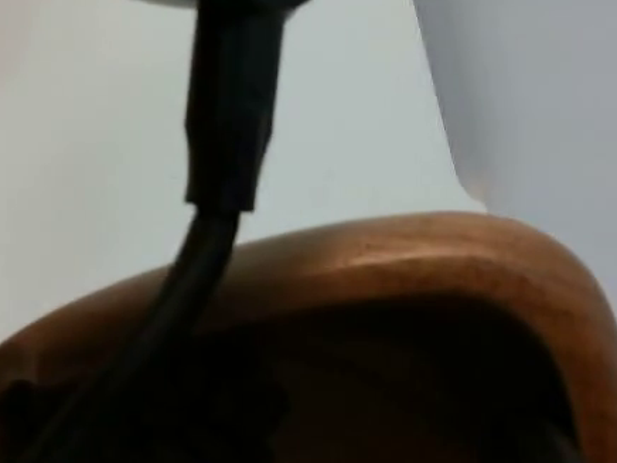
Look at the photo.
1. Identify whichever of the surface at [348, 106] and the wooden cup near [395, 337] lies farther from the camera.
The surface at [348, 106].
